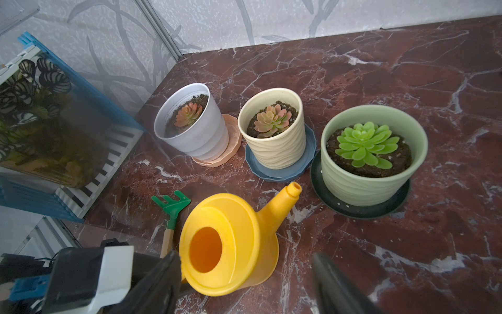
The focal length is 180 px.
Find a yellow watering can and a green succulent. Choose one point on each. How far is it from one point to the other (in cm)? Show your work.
Yellow watering can: at (229, 244), depth ≈ 17.6 cm
Green succulent: at (363, 141), depth ≈ 21.5 cm
Difference across the image ≈ 18.9 cm
Depth difference = 21.5 − 17.6 = 3.9 cm
Distance = √(difference across the image² + depth difference²) = √(18.9² + 3.9²) = 19.3 cm
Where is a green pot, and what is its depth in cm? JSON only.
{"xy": [361, 191], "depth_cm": 21.1}
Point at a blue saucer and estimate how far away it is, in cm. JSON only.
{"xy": [281, 175], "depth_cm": 32.3}
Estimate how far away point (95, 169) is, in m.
0.532
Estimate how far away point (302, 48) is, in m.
0.487
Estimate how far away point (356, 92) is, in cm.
35.7
